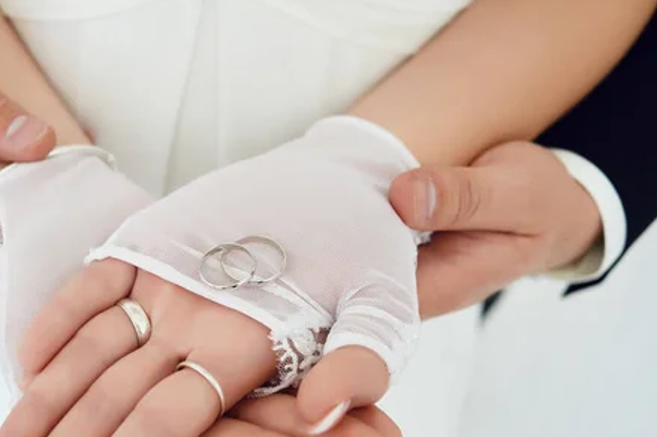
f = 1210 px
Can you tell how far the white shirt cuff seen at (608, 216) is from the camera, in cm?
Approximately 37.4 cm.
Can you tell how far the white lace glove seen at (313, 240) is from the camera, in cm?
Approximately 33.4 cm.
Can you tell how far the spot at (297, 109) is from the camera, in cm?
Approximately 37.6 cm.
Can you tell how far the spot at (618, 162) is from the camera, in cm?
Approximately 37.4 cm.
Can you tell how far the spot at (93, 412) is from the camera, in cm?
Approximately 30.0 cm.
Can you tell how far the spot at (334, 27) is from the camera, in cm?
Approximately 35.8 cm.
